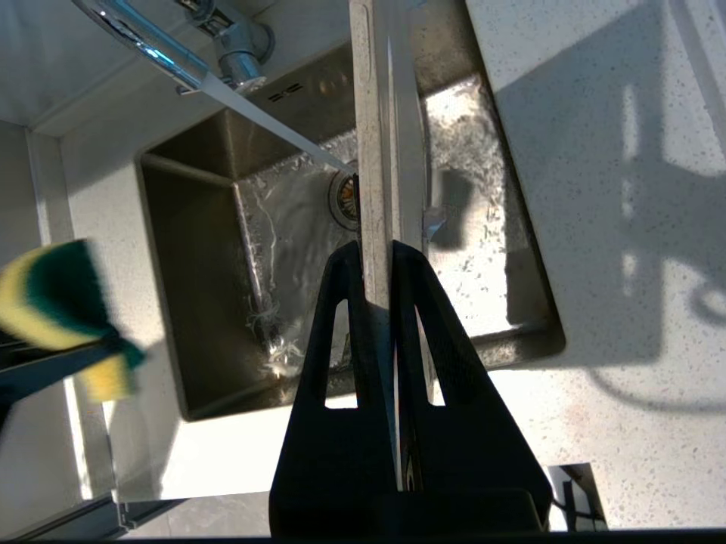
If you stretched a string from point x=34, y=204 straight to point x=640, y=97, how long would it be in mm? Answer in JSON.
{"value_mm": 885}
Is point x=17, y=87 or point x=34, y=204 the nearer one? Answer in JSON.
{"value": "point x=17, y=87"}
What's the camera's distance to point x=193, y=360 in mm? Answer in JSON.
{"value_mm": 768}
Is point x=547, y=357 set back farther from the camera than point x=116, y=165? Answer in JSON.
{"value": false}
Depth-wise, which is further back, point x=640, y=97 or point x=231, y=309? Answer in JSON.
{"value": "point x=231, y=309"}
